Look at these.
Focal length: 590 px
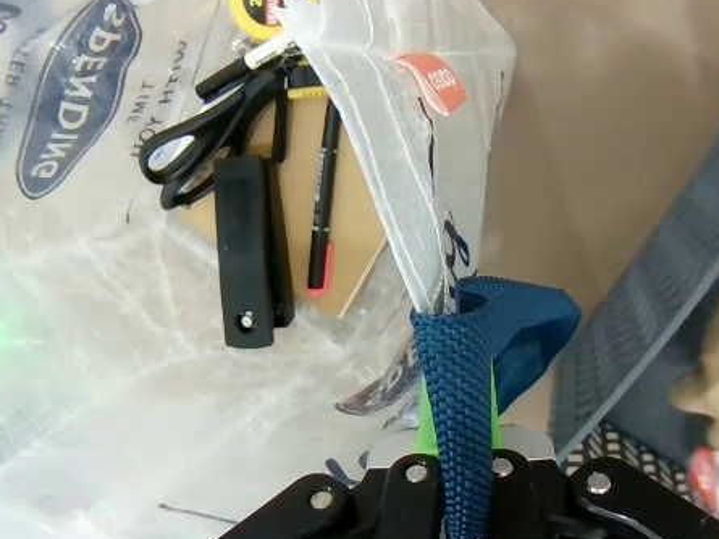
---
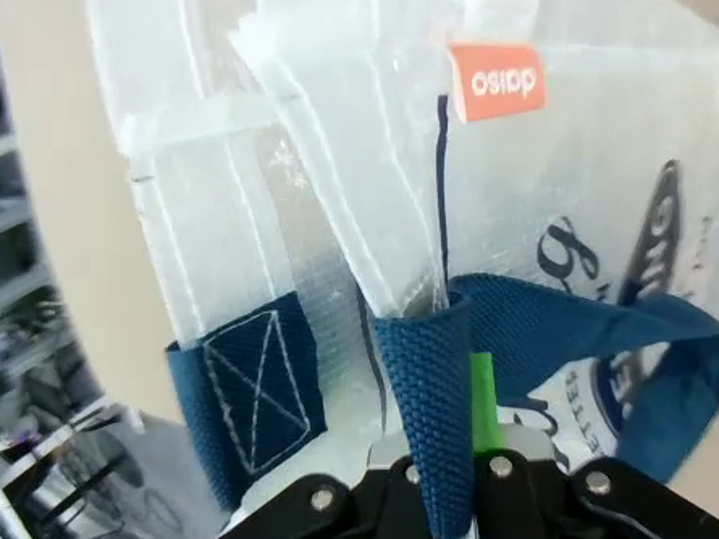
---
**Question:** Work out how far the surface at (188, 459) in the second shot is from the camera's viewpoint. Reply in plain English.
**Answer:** Maybe 2747 mm.

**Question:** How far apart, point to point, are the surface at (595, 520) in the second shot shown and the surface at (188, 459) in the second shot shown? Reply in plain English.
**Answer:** About 2943 mm apart.

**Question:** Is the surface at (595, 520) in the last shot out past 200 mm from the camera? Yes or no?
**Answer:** no

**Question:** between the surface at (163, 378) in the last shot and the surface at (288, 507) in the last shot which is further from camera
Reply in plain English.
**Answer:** The surface at (163, 378) in the last shot, I'd say.

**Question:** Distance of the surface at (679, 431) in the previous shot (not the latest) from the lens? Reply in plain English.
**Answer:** Estimated at 362 mm.

